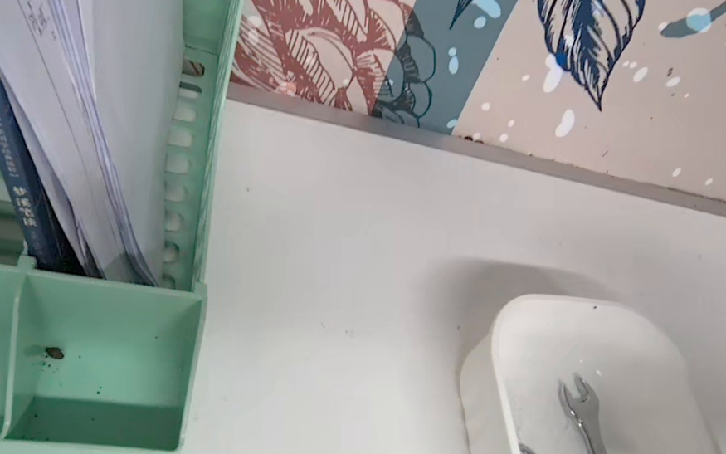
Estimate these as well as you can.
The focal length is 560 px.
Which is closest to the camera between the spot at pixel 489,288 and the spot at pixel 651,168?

spot at pixel 489,288

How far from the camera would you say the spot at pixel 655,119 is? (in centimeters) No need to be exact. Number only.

61

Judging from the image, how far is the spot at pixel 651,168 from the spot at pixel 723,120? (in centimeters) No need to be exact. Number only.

8

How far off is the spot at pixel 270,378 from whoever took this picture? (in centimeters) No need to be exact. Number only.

36

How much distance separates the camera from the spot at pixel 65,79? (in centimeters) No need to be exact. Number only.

21

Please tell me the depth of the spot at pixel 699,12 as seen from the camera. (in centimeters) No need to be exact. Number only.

53

